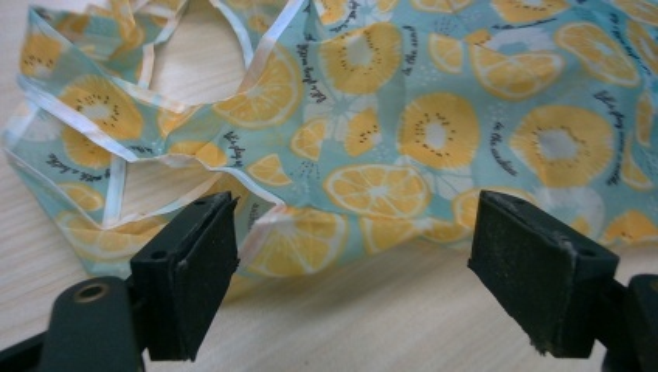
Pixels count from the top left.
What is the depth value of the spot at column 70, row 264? The z-distance from the camera to the spot at column 70, row 264 is 15.7 centimeters.
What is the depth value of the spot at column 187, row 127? The z-distance from the camera to the spot at column 187, row 127 is 19.3 centimeters.
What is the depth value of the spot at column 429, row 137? The z-distance from the camera to the spot at column 429, row 137 is 20.6 centimeters.
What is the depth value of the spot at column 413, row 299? The z-distance from the camera to the spot at column 413, row 299 is 16.5 centimeters.
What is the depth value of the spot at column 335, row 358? The z-distance from the camera to the spot at column 335, row 358 is 14.6 centimeters.
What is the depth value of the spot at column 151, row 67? The z-distance from the camera to the spot at column 151, row 67 is 23.5 centimeters.
